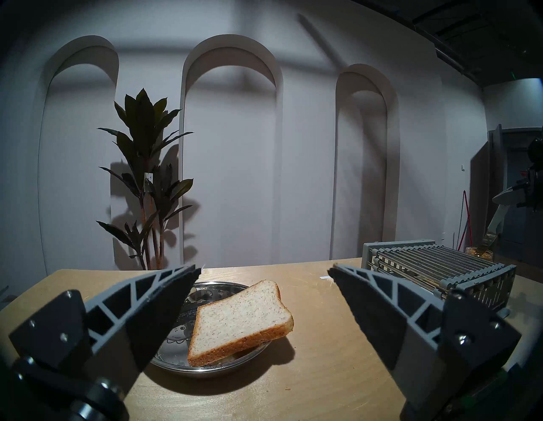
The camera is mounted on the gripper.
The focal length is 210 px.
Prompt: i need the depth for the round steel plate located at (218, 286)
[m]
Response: It's about 0.34 m away.

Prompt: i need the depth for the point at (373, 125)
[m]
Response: It's about 2.11 m away.

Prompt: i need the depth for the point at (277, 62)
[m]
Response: It's about 1.59 m away.

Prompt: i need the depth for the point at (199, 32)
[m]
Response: It's about 1.40 m away.

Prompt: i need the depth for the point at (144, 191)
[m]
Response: It's about 1.28 m away.

